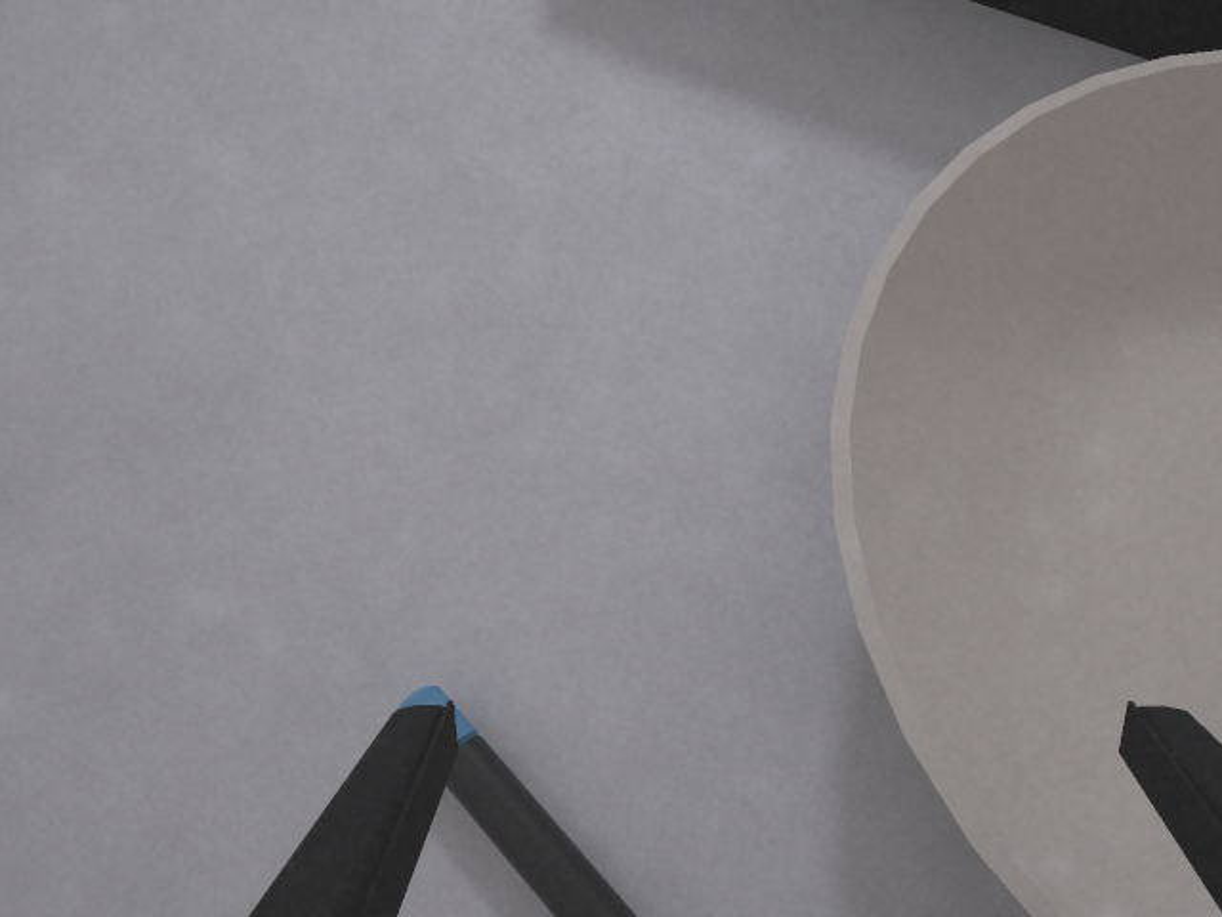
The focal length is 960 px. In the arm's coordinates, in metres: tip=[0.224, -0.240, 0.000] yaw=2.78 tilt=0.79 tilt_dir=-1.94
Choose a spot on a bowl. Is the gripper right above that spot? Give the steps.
Bowl: pixel (1201, 470)
Where the gripper would land, going straight down: (757, 787)
Error right in the image ≈ 0.084 m
Error up in the image ≈ 0.055 m
Image right, in the arm's axes = (cos(yaw), sin(yaw)) = (cos(2.78), sin(2.78)) = (-0.935, 0.354)
Image up, in the arm's axes = (-sin(yaw), cos(yaw)) = (-0.354, -0.935)
Move = error right × image right + error up × image up = 0.084 × (-0.935, 0.354) + 0.055 × (-0.354, -0.935) = (-0.098, -0.022) m
New position = tip + move = (0.224, -0.240) + (-0.098, -0.022) = (0.126, -0.262) m
Distance to move = √((-0.098)² + (-0.022)²) = 0.100 m
Lined up (within 0.02 m)? 0.100 ≥ 0.02, so no
